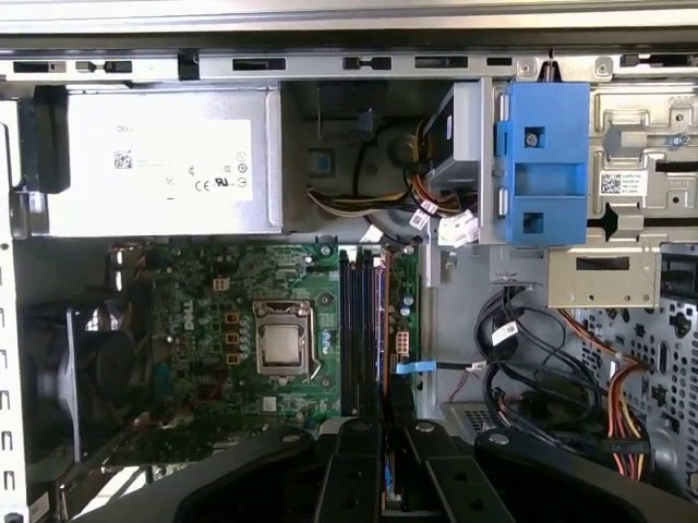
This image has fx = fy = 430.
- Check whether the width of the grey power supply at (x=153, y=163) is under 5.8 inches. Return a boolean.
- true
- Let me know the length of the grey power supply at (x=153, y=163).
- about 4.2 inches
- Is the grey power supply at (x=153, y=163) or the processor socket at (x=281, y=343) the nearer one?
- the grey power supply
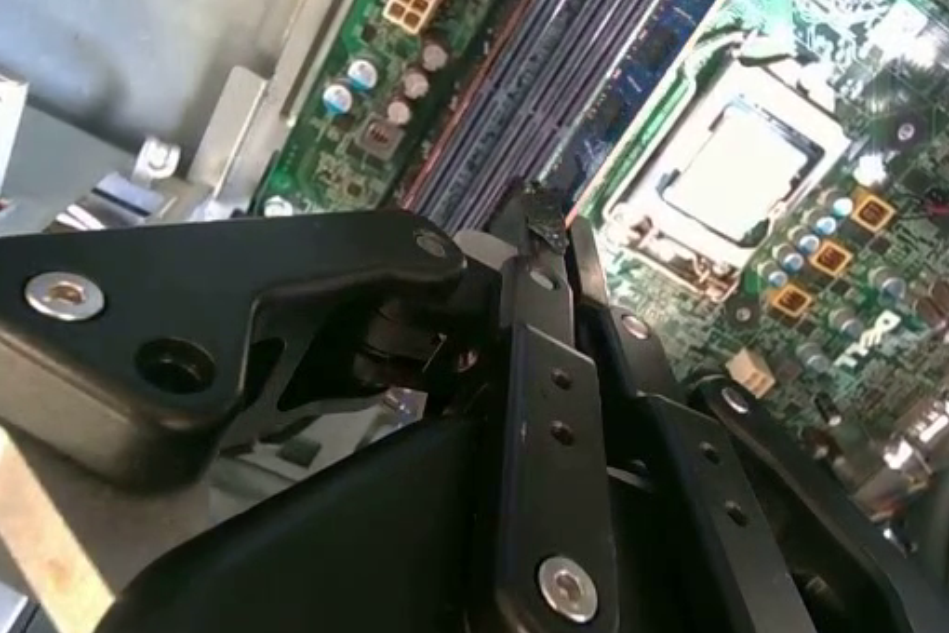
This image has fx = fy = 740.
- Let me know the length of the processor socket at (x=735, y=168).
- about 2.6 inches
